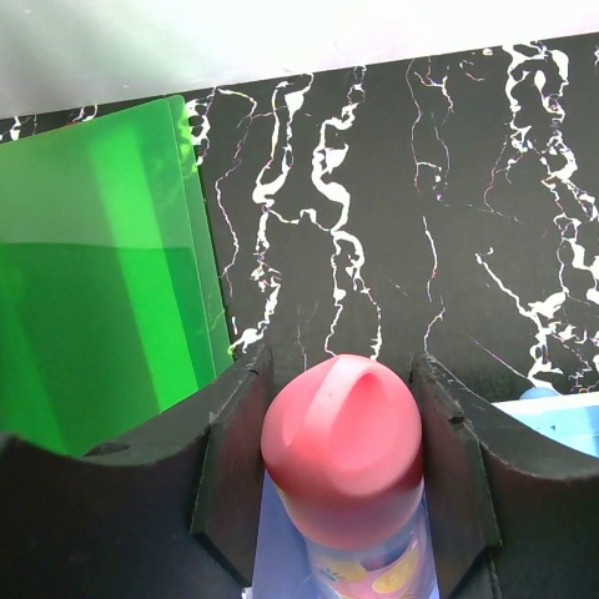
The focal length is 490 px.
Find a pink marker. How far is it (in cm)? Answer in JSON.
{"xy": [342, 427], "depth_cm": 11.1}
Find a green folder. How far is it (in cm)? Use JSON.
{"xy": [81, 217], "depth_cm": 32.9}
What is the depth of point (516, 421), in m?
0.09
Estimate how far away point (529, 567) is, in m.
0.06
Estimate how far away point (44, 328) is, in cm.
29.8
